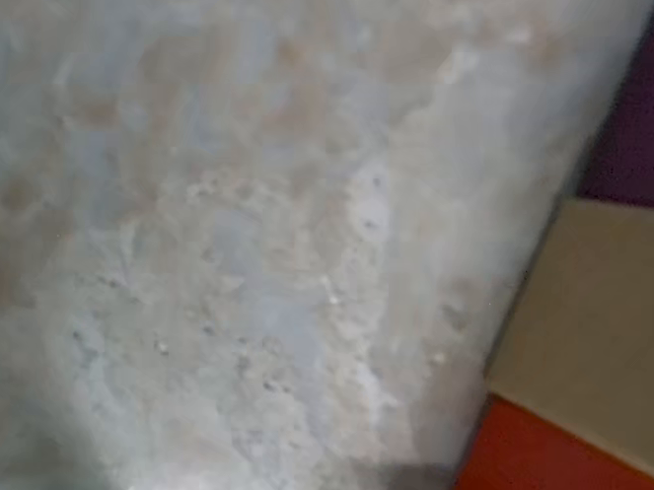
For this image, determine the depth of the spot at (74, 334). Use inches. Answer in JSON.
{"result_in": 3.2}
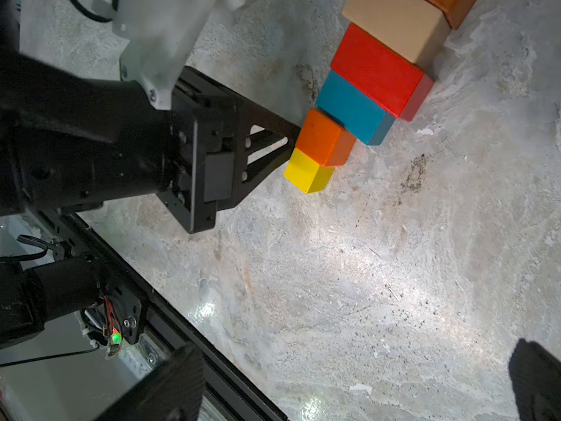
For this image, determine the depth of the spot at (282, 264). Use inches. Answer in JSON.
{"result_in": 11.2}
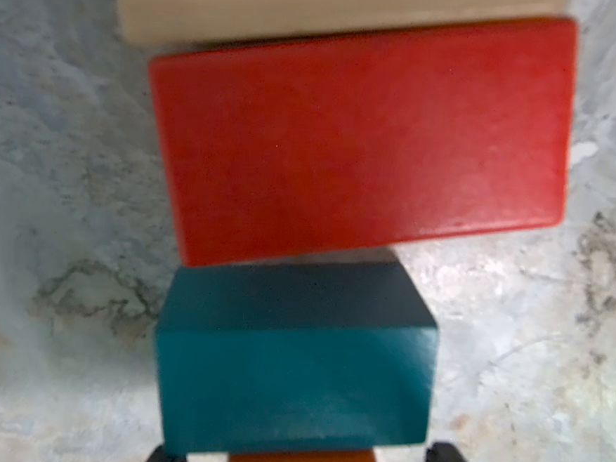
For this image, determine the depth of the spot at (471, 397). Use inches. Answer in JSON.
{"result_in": 4.7}
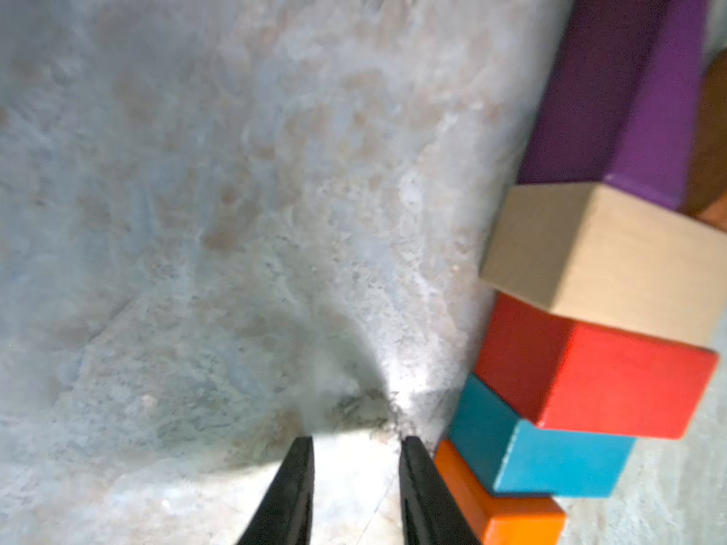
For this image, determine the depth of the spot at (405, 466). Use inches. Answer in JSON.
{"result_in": 3.4}
